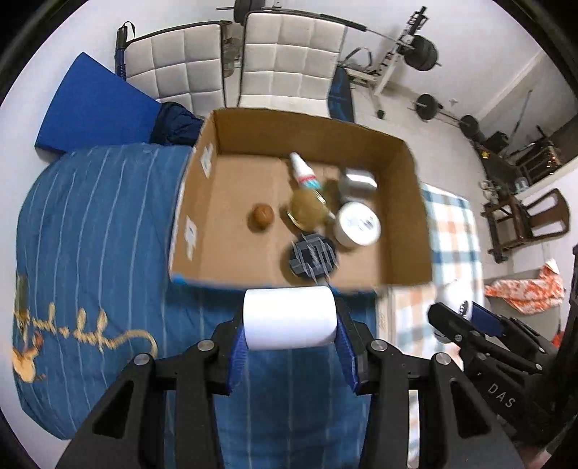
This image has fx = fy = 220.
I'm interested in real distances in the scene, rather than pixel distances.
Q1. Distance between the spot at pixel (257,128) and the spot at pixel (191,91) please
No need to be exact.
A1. That's roughly 581 millimetres.

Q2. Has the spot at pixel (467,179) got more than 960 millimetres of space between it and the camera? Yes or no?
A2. Yes.

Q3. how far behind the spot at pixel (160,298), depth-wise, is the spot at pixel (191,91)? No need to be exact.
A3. Around 328 millimetres deeper.

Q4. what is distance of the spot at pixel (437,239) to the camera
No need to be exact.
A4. 402 millimetres.

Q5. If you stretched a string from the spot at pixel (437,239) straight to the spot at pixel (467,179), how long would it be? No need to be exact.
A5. approx 1886 millimetres

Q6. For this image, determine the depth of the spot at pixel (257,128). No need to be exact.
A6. About 313 millimetres from the camera.

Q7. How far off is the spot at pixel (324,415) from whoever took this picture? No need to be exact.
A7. Roughly 280 millimetres from the viewpoint.

